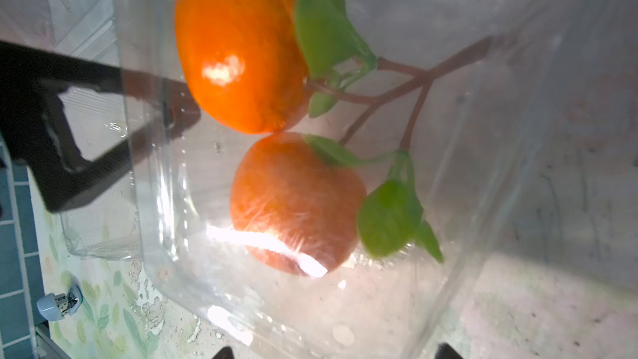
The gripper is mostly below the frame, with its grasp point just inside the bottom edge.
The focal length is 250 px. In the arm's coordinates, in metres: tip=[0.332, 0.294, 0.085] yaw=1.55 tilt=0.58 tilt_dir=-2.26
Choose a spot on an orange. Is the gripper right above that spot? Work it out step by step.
Orange: pixel (244, 68)
Where the gripper would land: (381, 286)
Gap right in the picture ≈ -0.032 m
Gap up in the picture ≈ 0.099 m
Picture right, in the arm's axes = (cos(yaw), sin(yaw)) = (cos(1.55), sin(1.55)) = (0.021, 1.000)
Picture up, in the arm's axes = (-sin(yaw), cos(yaw)) = (-1.000, 0.021)
Move = gap right · picture right + gap up · picture up = -0.032 · (0.021, 1.000) + 0.099 · (-1.000, 0.021) = (-0.100, -0.030) m
Target = tip + move = (0.332, 0.294) + (-0.100, -0.030) = (0.232, 0.264) m
Length of the move = √((-0.100)² + (-0.030)²) = 0.104 m
Lined up (within 0.02 m)? 0.104 ≥ 0.02, so no
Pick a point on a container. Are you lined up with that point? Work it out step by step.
Container: pixel (343, 327)
Where the gripper would land: (381, 286)
Gap right in the picture ≈ -0.027 m
Gap up in the picture ≈ -0.034 m
Picture right, in the arm's axes = (cos(yaw), sin(yaw)) = (cos(1.55), sin(1.55)) = (0.021, 1.000)
Picture up, in the arm's axes = (-sin(yaw), cos(yaw)) = (-1.000, 0.021)
Move = gap right · picture right + gap up · picture up = -0.027 · (0.021, 1.000) + (-0.034) · (-1.000, 0.021) = (0.033, -0.028) m
Target = tip + move = (0.332, 0.294) + (0.033, -0.028) = (0.365, 0.266) m
Length of the move = √(0.033² + (-0.028)²) = 0.043 m
Lined up (within 0.02 m)? 0.043 ≥ 0.02, so no
